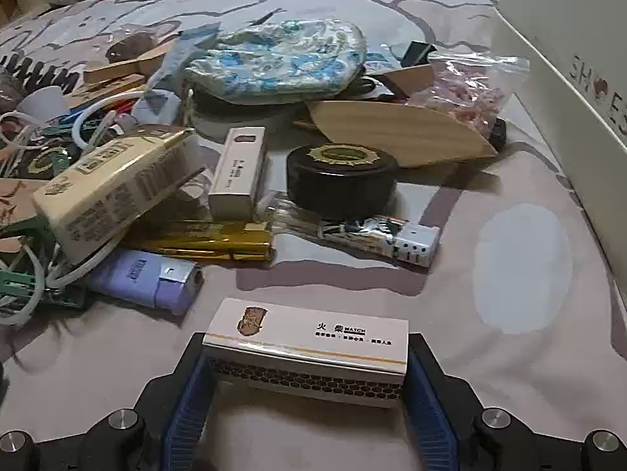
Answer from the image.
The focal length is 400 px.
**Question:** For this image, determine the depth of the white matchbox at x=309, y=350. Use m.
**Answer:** 0.099 m.

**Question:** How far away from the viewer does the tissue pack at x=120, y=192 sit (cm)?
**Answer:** It's about 14.7 cm away.

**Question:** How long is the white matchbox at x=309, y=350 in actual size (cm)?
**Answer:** 5.4 cm.

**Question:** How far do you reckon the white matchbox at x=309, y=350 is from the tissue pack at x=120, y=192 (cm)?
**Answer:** roughly 10.2 cm

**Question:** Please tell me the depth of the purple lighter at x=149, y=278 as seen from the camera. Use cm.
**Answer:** I'd estimate 14.7 cm.

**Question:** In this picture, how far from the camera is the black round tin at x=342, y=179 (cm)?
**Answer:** About 14.9 cm.

